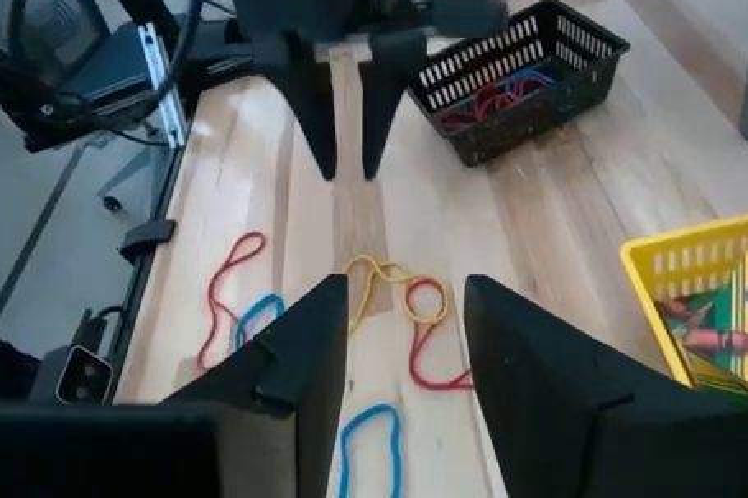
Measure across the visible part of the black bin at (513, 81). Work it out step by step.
Real span ≈ 16.1 cm
Edge pixels: (431, 123), (609, 32)
Span in pixels = √((609 − 431)² + (123 − 32)²) = 200 px
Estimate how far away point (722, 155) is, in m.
0.37
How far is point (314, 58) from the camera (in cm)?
30.6
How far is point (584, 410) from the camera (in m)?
0.06
